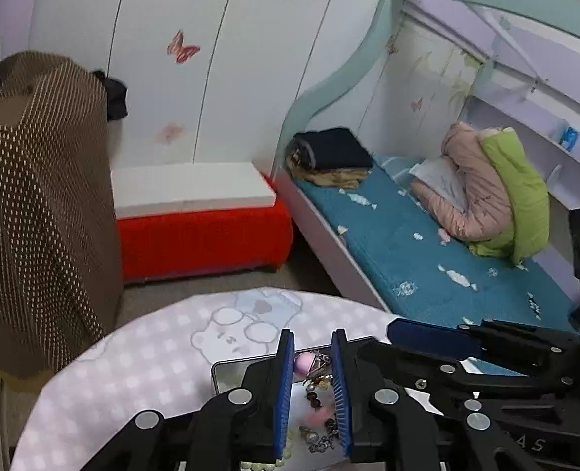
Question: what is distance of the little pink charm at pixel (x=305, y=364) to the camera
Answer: 11.9 centimeters.

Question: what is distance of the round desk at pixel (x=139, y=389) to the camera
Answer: 22.0 centimeters.

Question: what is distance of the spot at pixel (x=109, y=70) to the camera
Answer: 84.5 centimeters.

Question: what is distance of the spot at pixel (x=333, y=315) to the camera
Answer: 34.2 centimeters.

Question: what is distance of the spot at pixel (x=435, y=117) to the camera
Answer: 157.4 centimeters.

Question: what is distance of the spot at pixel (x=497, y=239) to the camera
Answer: 107.8 centimeters.

